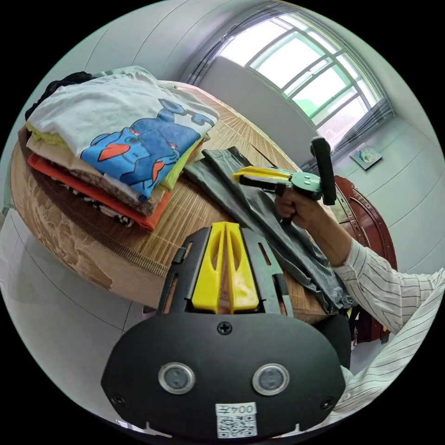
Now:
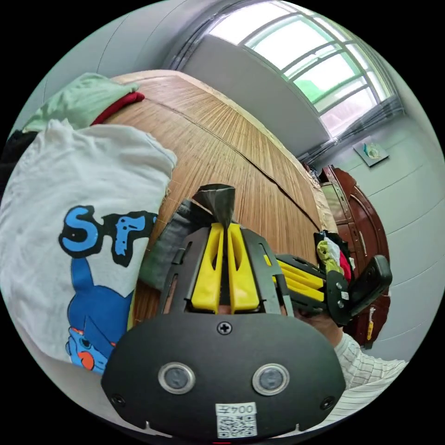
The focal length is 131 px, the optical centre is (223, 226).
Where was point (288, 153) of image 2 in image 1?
[289, 160]
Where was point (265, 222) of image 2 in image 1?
hidden
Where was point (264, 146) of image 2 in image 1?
[269, 148]
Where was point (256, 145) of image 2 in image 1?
[262, 145]
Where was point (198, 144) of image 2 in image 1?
[221, 130]
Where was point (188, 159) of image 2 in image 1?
[216, 134]
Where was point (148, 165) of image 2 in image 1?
[205, 110]
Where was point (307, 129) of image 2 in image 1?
[306, 142]
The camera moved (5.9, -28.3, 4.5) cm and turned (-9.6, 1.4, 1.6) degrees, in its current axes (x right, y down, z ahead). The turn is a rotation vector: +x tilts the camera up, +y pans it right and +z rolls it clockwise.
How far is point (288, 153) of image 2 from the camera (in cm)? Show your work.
Match in image 1: (289, 160)
Lens distortion: too large to triangulate
Depth by eye ≈ 129.1 cm
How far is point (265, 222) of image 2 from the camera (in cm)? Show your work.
Match in image 1: hidden, so can't triangulate
Depth by eye ≈ 52.8 cm
